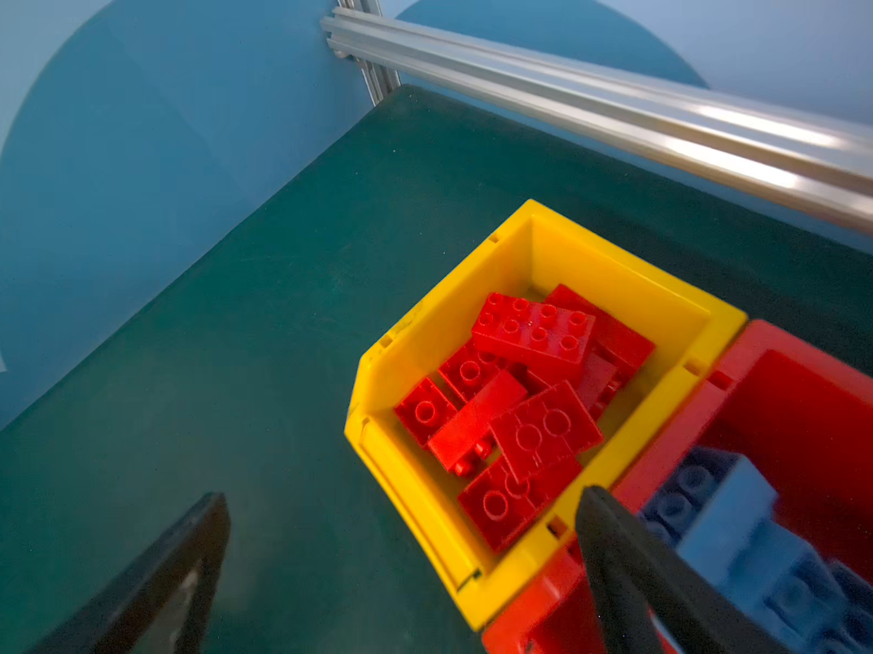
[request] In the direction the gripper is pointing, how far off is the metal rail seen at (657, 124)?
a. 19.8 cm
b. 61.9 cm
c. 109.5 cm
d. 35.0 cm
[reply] a. 19.8 cm
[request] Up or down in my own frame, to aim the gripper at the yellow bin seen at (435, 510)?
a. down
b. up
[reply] a. down
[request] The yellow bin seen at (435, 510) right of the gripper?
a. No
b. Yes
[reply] b. Yes
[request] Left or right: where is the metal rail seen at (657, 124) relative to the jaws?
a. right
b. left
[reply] a. right
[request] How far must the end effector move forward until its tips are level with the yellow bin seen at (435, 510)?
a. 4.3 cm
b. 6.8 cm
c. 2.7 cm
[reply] b. 6.8 cm
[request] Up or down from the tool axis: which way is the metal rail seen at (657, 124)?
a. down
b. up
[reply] b. up
